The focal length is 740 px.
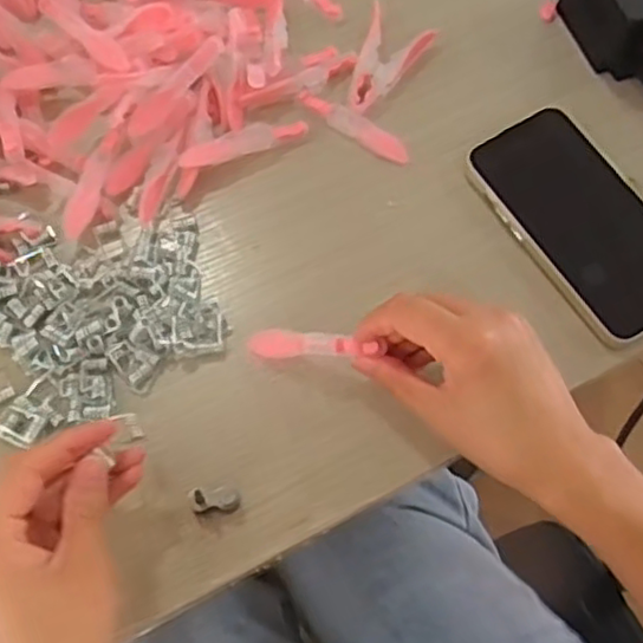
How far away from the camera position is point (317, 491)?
0.37 metres

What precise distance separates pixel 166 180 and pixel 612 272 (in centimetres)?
25.8

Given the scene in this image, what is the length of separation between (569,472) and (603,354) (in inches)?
3.92

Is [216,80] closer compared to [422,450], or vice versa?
[422,450]

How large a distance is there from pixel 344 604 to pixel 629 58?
365mm

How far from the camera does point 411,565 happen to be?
1.341ft

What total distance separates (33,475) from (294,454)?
0.13 meters

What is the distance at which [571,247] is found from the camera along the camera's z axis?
41.3 cm

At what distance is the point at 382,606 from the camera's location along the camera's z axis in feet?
1.33

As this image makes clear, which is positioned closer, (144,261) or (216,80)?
(144,261)

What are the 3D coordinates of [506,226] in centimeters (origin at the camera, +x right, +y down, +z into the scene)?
(10.6, -5.2, 42.6)

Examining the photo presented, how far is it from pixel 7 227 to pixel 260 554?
9.13 inches

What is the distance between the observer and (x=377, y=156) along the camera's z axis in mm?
452

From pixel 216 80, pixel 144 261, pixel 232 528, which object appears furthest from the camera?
pixel 216 80

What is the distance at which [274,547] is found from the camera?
36.6cm

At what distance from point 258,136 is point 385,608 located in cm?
28.4

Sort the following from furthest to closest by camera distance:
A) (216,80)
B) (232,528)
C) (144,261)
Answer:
(216,80) > (144,261) > (232,528)

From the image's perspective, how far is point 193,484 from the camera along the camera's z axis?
14.81 inches

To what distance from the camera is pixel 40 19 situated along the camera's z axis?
19.38 inches

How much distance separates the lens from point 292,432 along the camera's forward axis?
387 millimetres

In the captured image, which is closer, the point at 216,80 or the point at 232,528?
the point at 232,528

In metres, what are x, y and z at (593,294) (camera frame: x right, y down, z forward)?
(0.148, -0.012, 0.399)

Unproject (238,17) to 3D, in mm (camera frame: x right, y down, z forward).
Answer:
(-49, -179, 471)
